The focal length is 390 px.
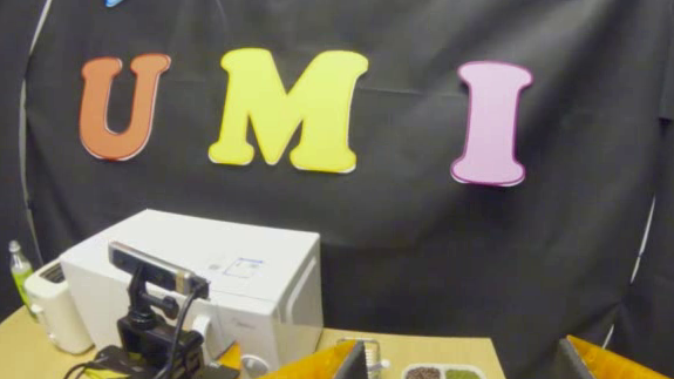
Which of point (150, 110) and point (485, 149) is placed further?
point (150, 110)

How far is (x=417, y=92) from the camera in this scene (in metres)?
0.764

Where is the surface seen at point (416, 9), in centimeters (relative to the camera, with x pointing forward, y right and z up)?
(73.0, 14.7, 44.9)

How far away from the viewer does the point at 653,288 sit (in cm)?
62.8

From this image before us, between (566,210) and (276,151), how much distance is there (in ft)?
2.237

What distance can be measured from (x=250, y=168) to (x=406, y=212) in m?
0.375

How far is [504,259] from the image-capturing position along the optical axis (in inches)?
30.80

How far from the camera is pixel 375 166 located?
80.5 cm

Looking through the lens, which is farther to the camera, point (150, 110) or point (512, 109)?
point (150, 110)

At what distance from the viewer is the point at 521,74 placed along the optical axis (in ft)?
2.295

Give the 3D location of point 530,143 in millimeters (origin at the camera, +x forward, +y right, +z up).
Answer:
(723, 409, 117)

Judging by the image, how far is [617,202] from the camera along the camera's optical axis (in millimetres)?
698

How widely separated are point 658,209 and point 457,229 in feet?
1.673

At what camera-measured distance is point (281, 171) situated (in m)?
0.847

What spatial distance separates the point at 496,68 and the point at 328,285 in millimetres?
676

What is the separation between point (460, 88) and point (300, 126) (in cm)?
35.9

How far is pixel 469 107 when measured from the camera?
73.9cm

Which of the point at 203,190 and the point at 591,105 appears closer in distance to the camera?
the point at 591,105

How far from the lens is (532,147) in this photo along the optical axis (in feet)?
2.373

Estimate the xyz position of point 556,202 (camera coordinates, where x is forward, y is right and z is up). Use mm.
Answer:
(734, 486, -31)

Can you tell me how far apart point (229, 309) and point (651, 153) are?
0.944 metres
